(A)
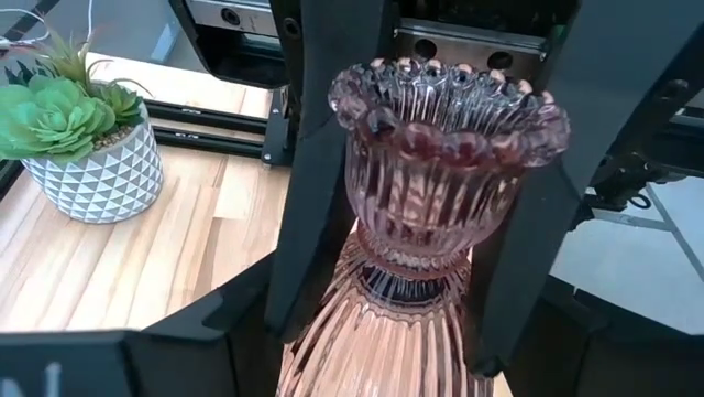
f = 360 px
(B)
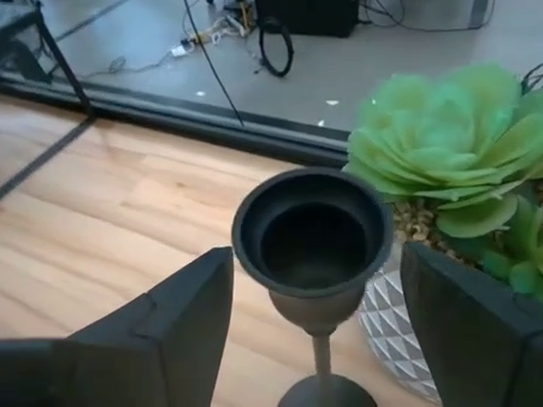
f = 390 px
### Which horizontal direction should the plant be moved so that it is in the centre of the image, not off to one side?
left

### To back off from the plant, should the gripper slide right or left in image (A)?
right

